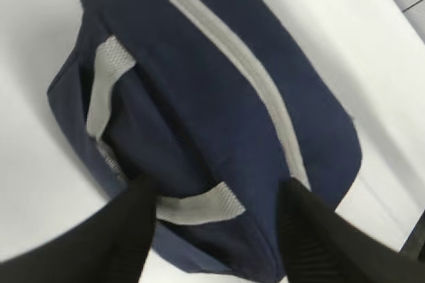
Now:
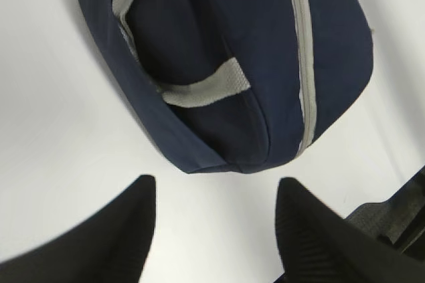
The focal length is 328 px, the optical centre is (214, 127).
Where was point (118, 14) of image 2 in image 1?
[93, 135]
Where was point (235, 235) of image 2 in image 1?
out of view
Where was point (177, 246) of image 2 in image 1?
out of view
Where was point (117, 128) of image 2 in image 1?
hidden
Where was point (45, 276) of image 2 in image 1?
on the gripper
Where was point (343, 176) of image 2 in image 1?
hidden
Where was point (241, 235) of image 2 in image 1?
out of view
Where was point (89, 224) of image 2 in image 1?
on the gripper
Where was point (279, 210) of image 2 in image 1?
on the gripper
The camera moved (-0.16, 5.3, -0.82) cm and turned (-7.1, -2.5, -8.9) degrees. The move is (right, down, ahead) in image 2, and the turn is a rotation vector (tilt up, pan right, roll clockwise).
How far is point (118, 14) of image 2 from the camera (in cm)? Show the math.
Match in image 1: (93, 135)
Lens distortion: small
With the camera's turn undone = (93, 135) rotated by (7.1, 2.5, 8.9) degrees = (111, 77)
Shift in y = 77 - 14 = 63 px
Pixels from centre = 77 - 127 = -50 px
Depth = (focal length * move down - pixels from centre * move ahead) / shift = (328 * 5.3 - (-50) * (-0.82)) / 63 = (1738.4 - 41) / 63 = 1697.4 / 63 = 26.9 cm
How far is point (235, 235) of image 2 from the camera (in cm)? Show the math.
Match in image 1: out of view, so can't triangulate
Depth ~ 41.2 cm
